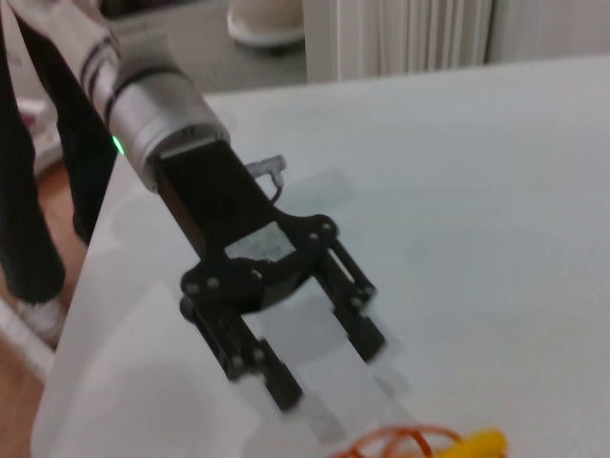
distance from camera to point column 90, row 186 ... 134.2 cm.
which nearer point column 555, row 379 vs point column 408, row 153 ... Point column 555, row 379.
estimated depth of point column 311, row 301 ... 39.8 cm.
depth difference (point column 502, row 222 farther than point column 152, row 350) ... 6.3 cm.
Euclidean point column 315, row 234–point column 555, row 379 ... 16.6 cm.
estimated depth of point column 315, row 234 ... 31.3 cm.
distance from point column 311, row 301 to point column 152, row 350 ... 10.9 cm.
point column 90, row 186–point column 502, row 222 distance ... 111.8 cm.
